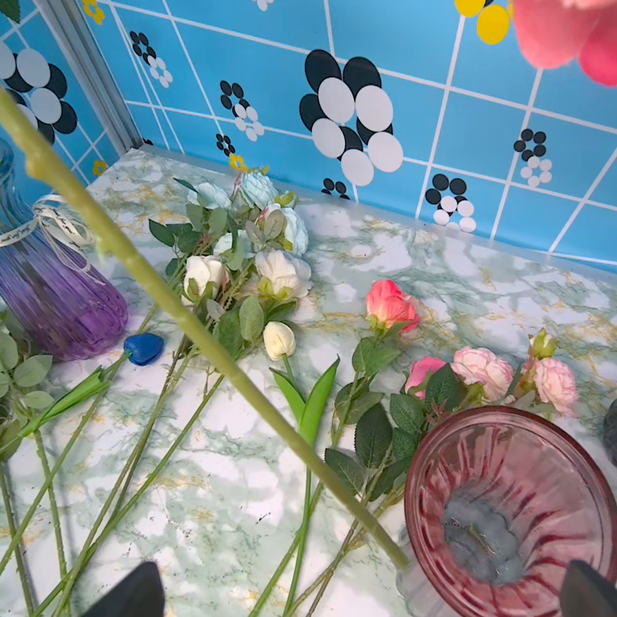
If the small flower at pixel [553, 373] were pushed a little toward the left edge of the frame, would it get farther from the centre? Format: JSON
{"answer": "no"}

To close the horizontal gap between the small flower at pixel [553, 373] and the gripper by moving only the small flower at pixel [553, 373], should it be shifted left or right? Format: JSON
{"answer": "left"}

